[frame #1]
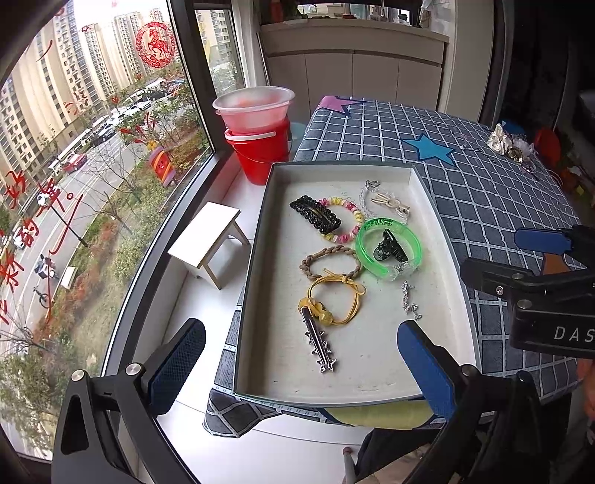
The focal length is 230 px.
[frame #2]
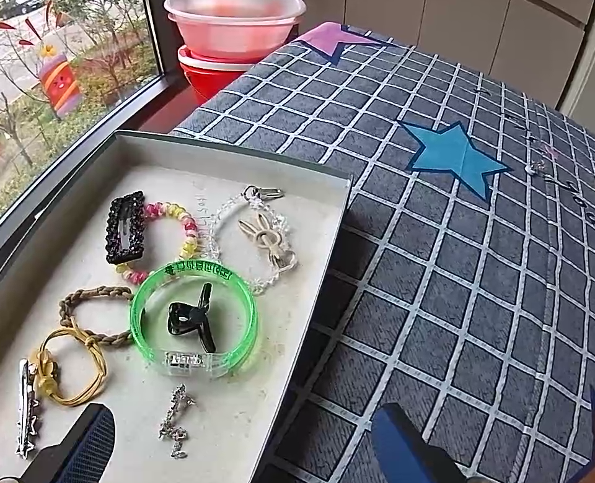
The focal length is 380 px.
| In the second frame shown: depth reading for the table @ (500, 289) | 0.26 metres |
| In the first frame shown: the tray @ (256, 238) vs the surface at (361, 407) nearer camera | the surface at (361, 407) |
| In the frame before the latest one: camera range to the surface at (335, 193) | 0.30 metres |
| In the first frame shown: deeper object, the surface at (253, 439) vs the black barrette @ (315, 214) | the surface at (253, 439) |
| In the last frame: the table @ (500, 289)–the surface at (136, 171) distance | 0.32 metres |
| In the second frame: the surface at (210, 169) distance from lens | 0.31 metres |
